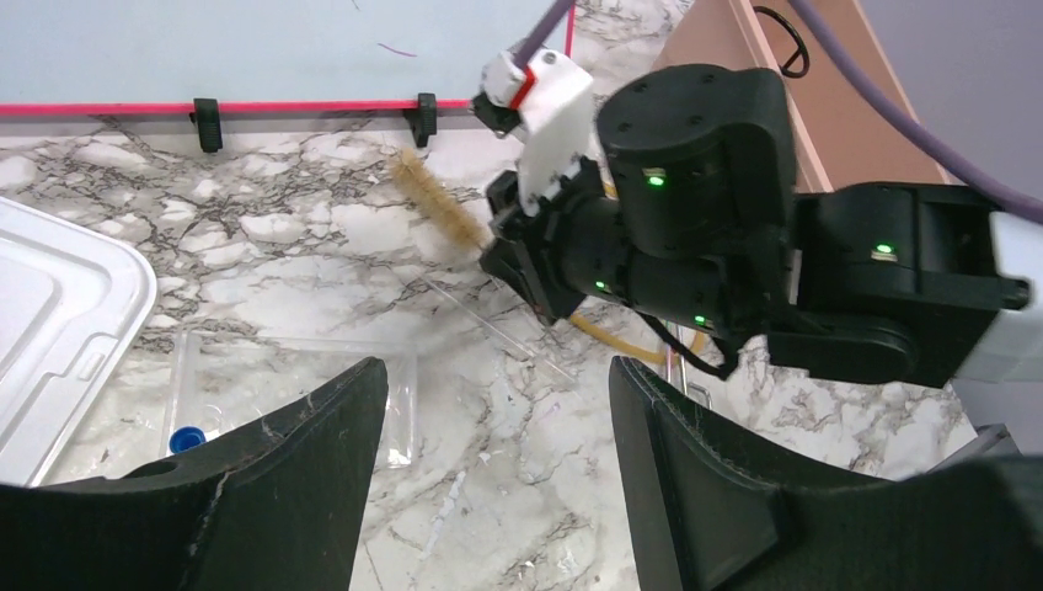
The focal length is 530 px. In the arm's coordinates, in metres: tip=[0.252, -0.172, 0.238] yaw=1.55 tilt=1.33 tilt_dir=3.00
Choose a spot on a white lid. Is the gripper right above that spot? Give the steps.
White lid: at (78, 280)
Going straight down, the gripper lands at: (359, 467)
Error right in the image ≈ -0.166 m
Error up in the image ≈ 0.090 m
Image right, in the arm's axes = (cos(yaw), sin(yaw)) = (cos(1.55), sin(1.55)) = (0.021, 1.000)
Image up, in the arm's axes = (-sin(yaw), cos(yaw)) = (-1.000, 0.021)
Move = error right * image right + error up * image up = -0.166 * (0.021, 1.000) + 0.090 * (-1.000, 0.021) = (-0.093, -0.164) m
Goal = tip + move = (0.252, -0.172) + (-0.093, -0.164) = (0.159, -0.336) m
Distance to move = sqrt((-0.093)^2 + (-0.164)^2) = 0.189 m
Lined up (within 0.02 m)? 0.189 >= 0.02, so no
